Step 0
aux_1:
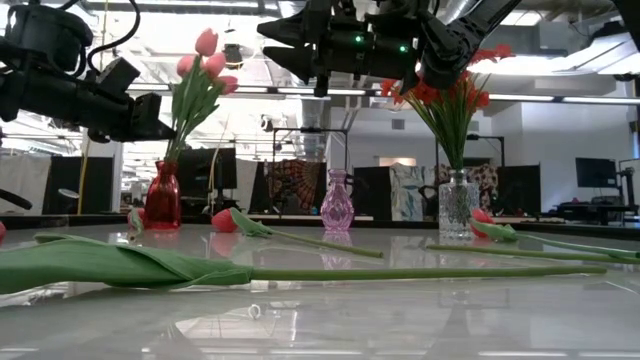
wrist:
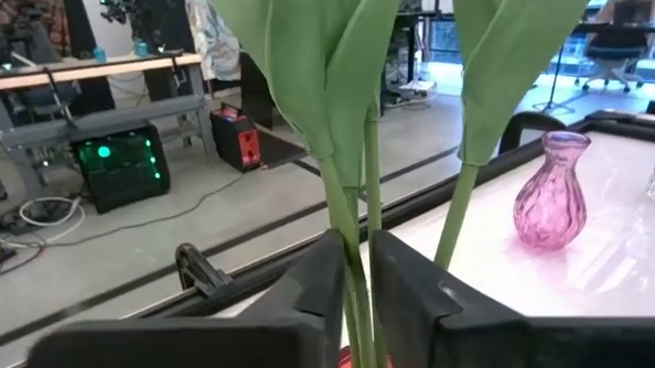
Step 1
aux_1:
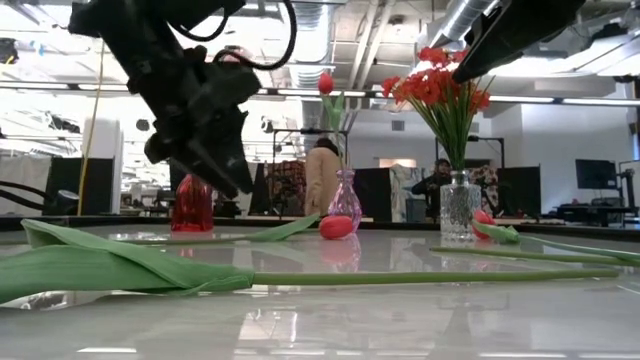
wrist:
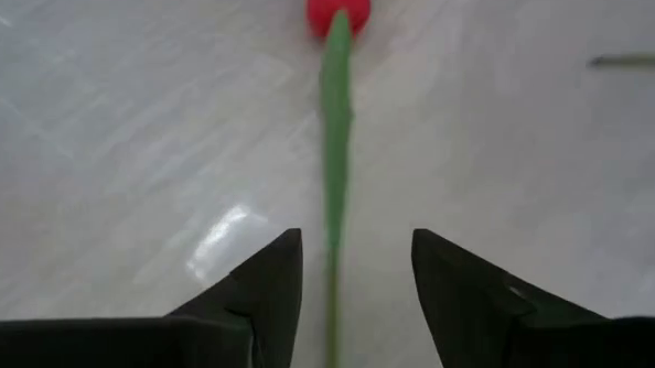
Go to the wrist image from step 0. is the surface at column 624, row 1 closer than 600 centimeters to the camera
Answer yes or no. yes
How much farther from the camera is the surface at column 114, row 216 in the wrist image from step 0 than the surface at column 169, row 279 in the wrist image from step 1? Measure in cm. 200 centimeters
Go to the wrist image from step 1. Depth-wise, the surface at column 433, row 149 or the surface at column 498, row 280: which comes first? the surface at column 498, row 280
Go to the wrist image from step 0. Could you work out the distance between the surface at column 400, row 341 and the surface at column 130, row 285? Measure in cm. ~181 centimeters
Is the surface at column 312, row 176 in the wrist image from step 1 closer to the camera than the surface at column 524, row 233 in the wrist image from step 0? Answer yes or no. yes
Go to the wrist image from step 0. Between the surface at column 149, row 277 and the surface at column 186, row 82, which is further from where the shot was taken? the surface at column 186, row 82
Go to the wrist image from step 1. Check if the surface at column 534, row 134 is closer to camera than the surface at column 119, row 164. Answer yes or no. no
